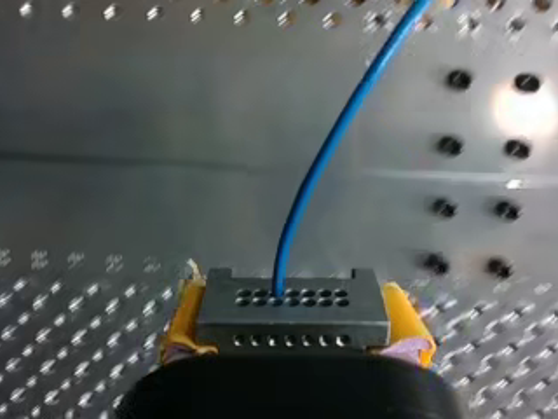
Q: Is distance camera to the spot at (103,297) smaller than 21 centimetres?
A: No.
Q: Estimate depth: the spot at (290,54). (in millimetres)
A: 243 millimetres.
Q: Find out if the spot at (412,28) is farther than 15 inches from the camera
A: No.
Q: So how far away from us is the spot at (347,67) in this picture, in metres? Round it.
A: 0.24 metres.
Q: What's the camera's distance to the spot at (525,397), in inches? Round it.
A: 11 inches.
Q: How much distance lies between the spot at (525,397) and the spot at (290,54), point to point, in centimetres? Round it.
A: 22 centimetres.
